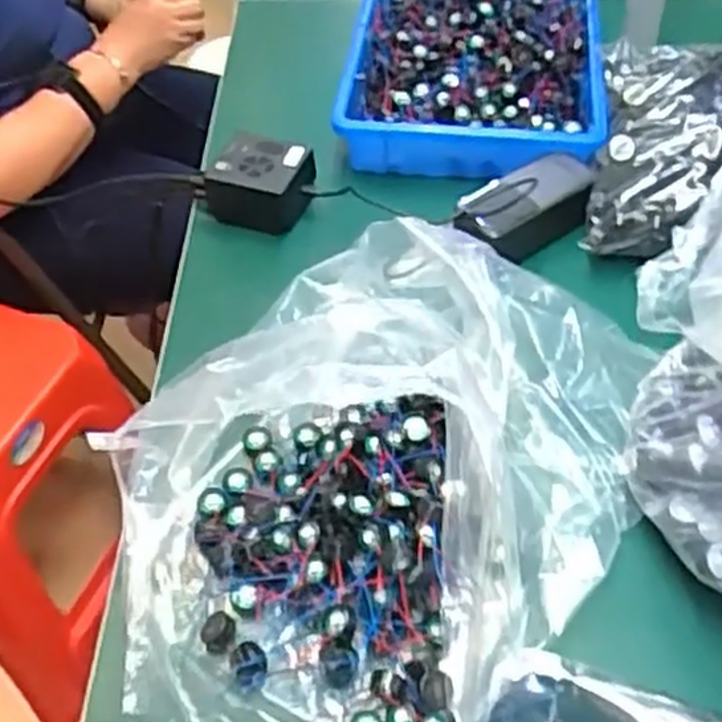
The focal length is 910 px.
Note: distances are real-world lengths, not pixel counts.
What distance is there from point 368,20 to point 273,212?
345 mm

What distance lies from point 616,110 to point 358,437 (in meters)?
0.42

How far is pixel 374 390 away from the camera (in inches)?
18.59

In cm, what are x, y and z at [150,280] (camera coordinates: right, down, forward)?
(-25.2, -9.7, 110.3)

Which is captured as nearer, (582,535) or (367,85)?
(582,535)

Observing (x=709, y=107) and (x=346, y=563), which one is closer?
(x=346, y=563)

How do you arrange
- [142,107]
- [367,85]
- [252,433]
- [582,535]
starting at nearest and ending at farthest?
[582,535], [252,433], [367,85], [142,107]

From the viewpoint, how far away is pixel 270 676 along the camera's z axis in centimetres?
53.9

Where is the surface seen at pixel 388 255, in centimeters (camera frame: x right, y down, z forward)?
(2.4, -9.0, 77.5)

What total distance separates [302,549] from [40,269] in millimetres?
709

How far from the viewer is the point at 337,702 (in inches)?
21.09

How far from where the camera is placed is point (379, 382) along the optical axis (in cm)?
47.1

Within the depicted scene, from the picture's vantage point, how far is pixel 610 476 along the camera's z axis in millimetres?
621

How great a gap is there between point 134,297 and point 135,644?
73.1 centimetres

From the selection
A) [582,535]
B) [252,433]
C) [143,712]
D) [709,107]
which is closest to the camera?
[143,712]

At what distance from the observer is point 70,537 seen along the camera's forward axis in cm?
167.6

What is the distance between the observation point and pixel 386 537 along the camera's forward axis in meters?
0.54

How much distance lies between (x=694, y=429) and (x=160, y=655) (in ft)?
1.17

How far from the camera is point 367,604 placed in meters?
0.54

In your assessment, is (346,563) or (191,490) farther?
(191,490)

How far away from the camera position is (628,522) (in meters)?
0.60

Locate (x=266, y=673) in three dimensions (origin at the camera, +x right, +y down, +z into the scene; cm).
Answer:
(-5.5, 18.4, 54.0)

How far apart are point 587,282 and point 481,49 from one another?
0.29m
